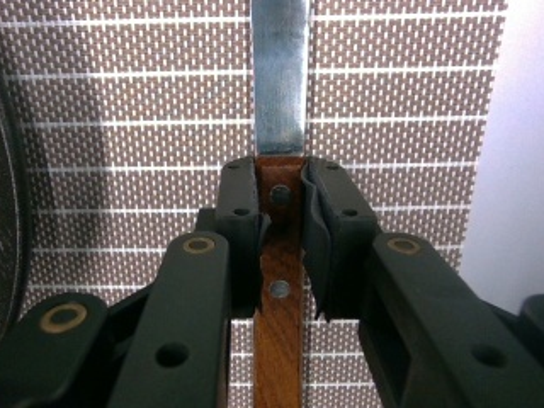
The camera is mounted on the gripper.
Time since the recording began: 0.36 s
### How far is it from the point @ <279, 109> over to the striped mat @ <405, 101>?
approximately 3.4 cm

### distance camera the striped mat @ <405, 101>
approximately 10.0 cm

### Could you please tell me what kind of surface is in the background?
It is a brown and white woven surface with pale horizontal stripes, next to a plain pale area on the right.

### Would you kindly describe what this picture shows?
A dark two-fingered gripper is closed around a riveted wooden handle with a flat metal strip extending from it.

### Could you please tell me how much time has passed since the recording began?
0.36 s

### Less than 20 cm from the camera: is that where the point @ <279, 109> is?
yep

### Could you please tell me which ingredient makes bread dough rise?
Yeast

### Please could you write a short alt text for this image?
Black gripper jaws hold a wooden-handled metal utensil above a woven mat.

